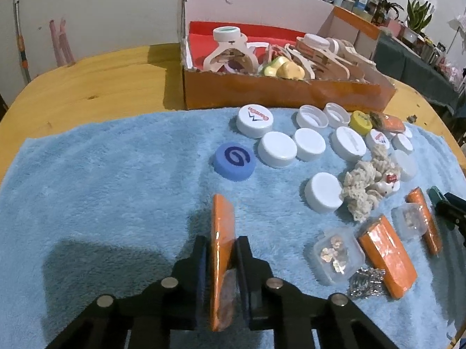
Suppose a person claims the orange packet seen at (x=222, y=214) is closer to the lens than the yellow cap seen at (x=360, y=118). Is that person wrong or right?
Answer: right
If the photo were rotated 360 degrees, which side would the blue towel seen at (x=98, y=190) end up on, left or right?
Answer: left
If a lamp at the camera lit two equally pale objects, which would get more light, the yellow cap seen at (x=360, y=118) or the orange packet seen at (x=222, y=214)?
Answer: the orange packet
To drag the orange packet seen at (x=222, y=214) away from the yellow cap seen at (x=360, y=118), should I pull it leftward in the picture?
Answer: yes
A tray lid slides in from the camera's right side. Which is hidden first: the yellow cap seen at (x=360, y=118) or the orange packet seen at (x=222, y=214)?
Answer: the yellow cap
